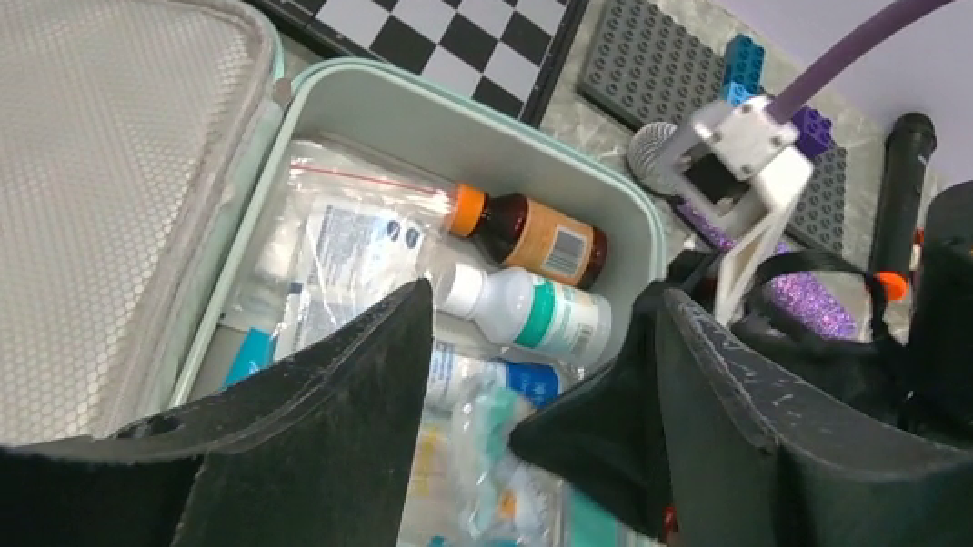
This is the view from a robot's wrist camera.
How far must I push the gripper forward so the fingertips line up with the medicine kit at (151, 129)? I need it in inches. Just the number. 5.2
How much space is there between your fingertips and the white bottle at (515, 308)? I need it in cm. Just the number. 25.1
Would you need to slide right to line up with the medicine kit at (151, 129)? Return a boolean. False
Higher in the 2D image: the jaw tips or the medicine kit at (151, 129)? The medicine kit at (151, 129)
